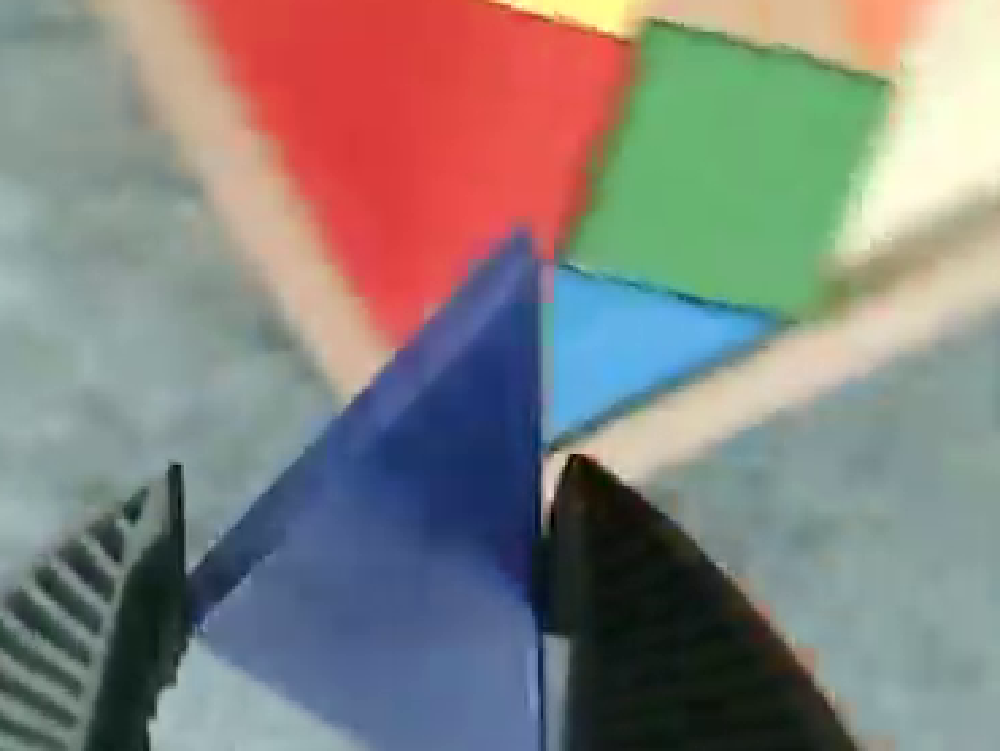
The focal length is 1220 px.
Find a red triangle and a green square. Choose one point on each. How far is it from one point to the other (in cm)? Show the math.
Red triangle: at (436, 117), depth ≈ 17.1 cm
Green square: at (736, 144), depth ≈ 17.1 cm
Offset across the image ≈ 4.2 cm
Depth offset = 17.1 - 17.1 = 0.0 cm
Straight-line distance = √(offset across the image² + depth offset²) = √(4.2² + 0.0²) = 4.2 cm
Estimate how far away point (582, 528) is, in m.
0.118
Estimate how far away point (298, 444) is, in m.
0.194
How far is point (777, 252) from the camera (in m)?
0.177
